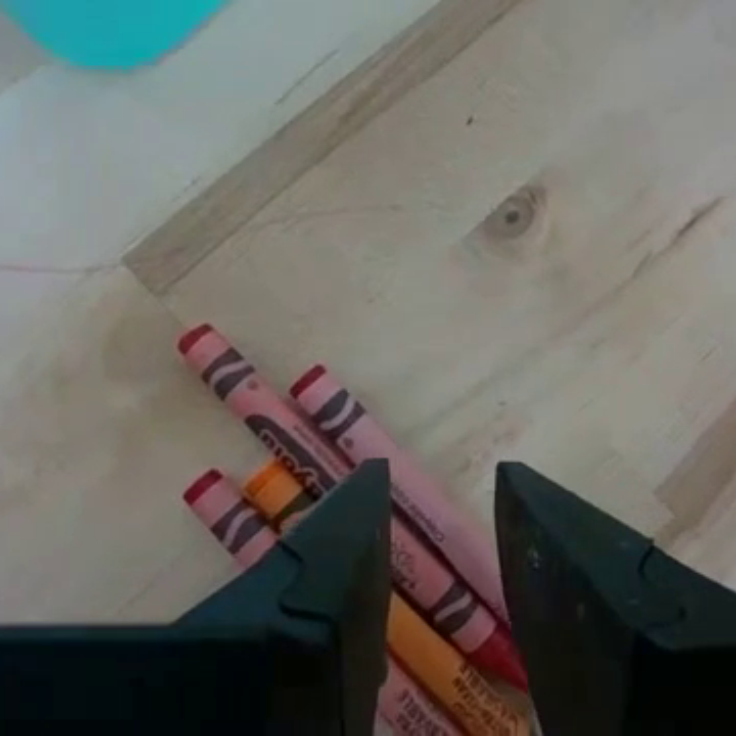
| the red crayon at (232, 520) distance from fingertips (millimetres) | 41 |
